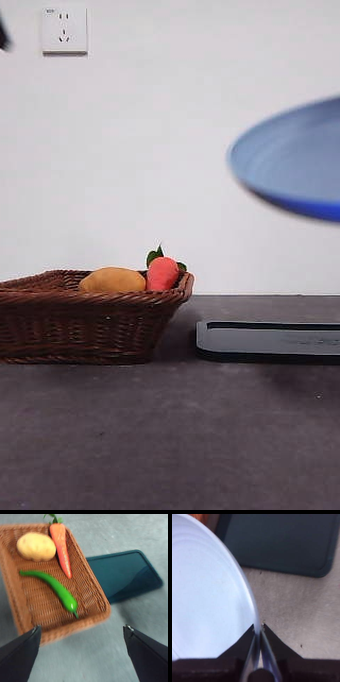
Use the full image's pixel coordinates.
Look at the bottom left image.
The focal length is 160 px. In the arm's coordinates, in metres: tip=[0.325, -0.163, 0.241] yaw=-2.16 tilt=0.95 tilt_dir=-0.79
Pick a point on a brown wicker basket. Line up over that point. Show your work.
Brown wicker basket: pixel (7, 587)
Spot straight below the gripper: (54, 670)
Error right in the picture: about -0.109 m
Error up in the picture: about 0.134 m
Picture right, in the arm's axes = (cos(yaw), sin(yaw)) = (cos(-2.16), sin(-2.16)) = (-0.556, -0.831)
Picture up, in the arm's axes = (-sin(yaw), cos(yaw)) = (0.831, -0.556)
Move = error right * picture right + error up * picture up = -0.109 * (-0.556, -0.831) + 0.134 * (0.831, -0.556) = (0.172, 0.016) m
Target = tip + move = (0.325, -0.163) + (0.172, 0.016) = (0.497, -0.147) m
Length of the move = sqrt(0.172^2 + 0.016^2) = 0.173 m
Lined up before moving (within 0.02 m)? 0.173 >= 0.02, so no
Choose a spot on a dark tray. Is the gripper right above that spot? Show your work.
Dark tray: pixel (122, 575)
Spot straight below the gripper: (54, 670)
Error right in the picture: about 0.185 m
Error up in the picture: about 0.275 m
Picture right, in the arm's axes = (cos(yaw), sin(yaw)) = (cos(-2.16), sin(-2.16)) = (-0.556, -0.831)
Picture up, in the arm's axes = (-sin(yaw), cos(yaw)) = (0.831, -0.556)
Move = error right * picture right + error up * picture up = 0.185 * (-0.556, -0.831) + 0.275 * (0.831, -0.556) = (0.126, -0.307) m
Target = tip + move = (0.325, -0.163) + (0.126, -0.307) = (0.451, -0.470) m
Length of the move = sqrt(0.126^2 + (-0.307)^2) = 0.332 m
Lined up (within 0.02 m)? 0.332 >= 0.02, so no
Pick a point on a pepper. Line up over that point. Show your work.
Pepper: pixel (56, 588)
Spot straight below the gripper: (54, 670)
Error right in the picture: about -0.015 m
Error up in the picture: about 0.167 m
Picture right, in the arm's axes = (cos(yaw), sin(yaw)) = (cos(-2.16), sin(-2.16)) = (-0.556, -0.831)
Picture up, in the arm's axes = (-sin(yaw), cos(yaw)) = (0.831, -0.556)
Move = error right * picture right + error up * picture up = -0.015 * (-0.556, -0.831) + 0.167 * (0.831, -0.556) = (0.147, -0.080) m
Target = tip + move = (0.325, -0.163) + (0.147, -0.080) = (0.472, -0.243) m
Length of the move = sqrt(0.147^2 + (-0.080)^2) = 0.167 m
Lined up before moving (within 0.02 m)? 0.167 >= 0.02, so no
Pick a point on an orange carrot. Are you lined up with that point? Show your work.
Orange carrot: pixel (62, 543)
Spot straight below the gripper: (54, 670)
Error right in the picture: about -0.014 m, after correcting for the viewing angle (in raw pixels, the point is right of the landing spot)
Error up in the picture: about 0.289 m
Picture right, in the arm's axes = (cos(yaw), sin(yaw)) = (cos(-2.16), sin(-2.16)) = (-0.556, -0.831)
Picture up, in the arm's axes = (-sin(yaw), cos(yaw)) = (0.831, -0.556)
Move = error right * picture right + error up * picture up = -0.014 * (-0.556, -0.831) + 0.289 * (0.831, -0.556) = (0.248, -0.149) m
Target = tip + move = (0.325, -0.163) + (0.248, -0.149) = (0.573, -0.312) m
Length of the move = sqrt(0.248^2 + (-0.149)^2) = 0.289 m
Lined up (within 0.02 m)? 0.289 >= 0.02, so no
